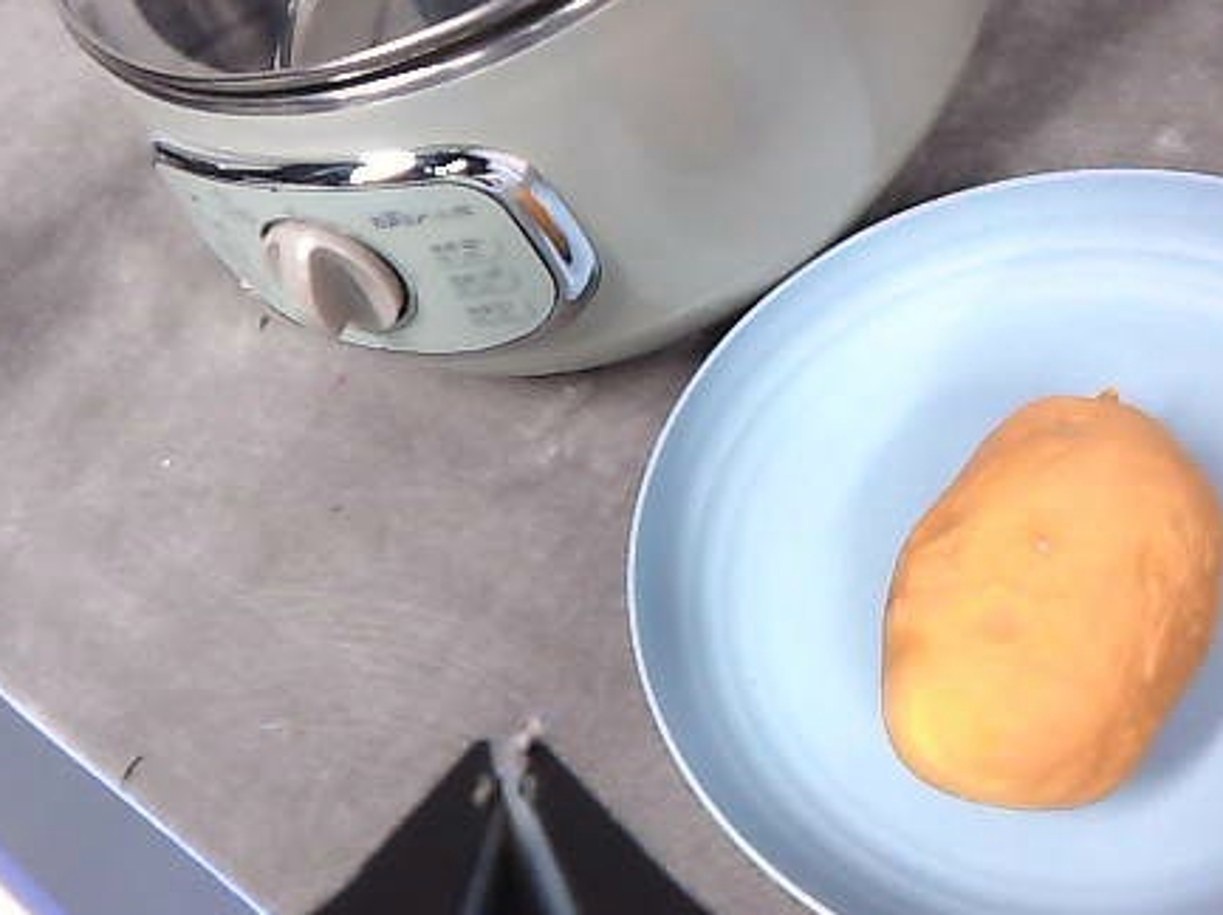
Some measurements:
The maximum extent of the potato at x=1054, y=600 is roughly 88 mm.
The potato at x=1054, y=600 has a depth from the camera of 249 mm.
